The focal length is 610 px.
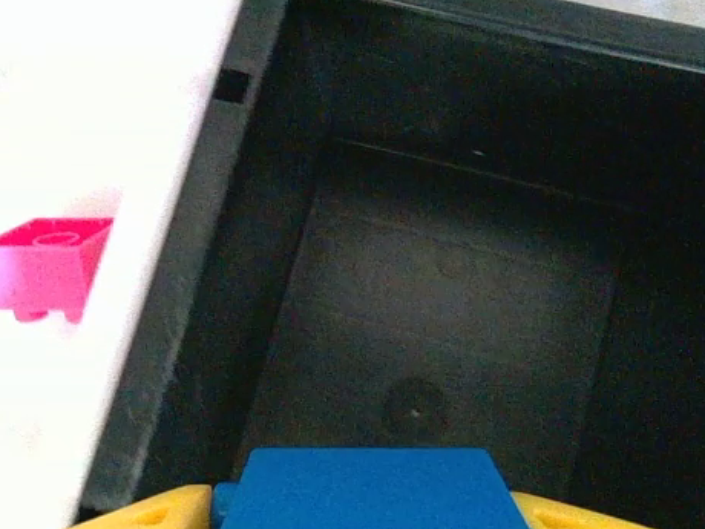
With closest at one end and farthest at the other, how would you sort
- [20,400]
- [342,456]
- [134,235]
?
[342,456] < [134,235] < [20,400]

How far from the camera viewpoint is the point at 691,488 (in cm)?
11.1

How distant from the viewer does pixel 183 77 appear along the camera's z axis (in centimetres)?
12.7

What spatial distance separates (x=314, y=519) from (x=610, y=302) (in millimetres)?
140

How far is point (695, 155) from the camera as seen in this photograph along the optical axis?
0.14 metres

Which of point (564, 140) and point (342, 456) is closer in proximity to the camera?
point (342, 456)

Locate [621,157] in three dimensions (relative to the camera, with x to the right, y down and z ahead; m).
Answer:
(0.068, -0.027, 0.155)

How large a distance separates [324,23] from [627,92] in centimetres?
6.7

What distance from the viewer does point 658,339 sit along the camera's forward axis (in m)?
0.14

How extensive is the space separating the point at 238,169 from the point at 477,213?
92mm

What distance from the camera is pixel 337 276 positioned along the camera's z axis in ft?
0.63

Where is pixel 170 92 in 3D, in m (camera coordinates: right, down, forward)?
(-0.038, -0.036, 0.127)

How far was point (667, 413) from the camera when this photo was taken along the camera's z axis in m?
0.13

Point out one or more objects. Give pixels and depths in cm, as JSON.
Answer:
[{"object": "black container", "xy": [462, 272], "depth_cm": 18.9}]

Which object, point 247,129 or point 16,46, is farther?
point 16,46

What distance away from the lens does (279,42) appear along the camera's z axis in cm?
12.9

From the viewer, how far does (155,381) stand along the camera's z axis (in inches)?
4.49

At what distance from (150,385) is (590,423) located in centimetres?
12.2
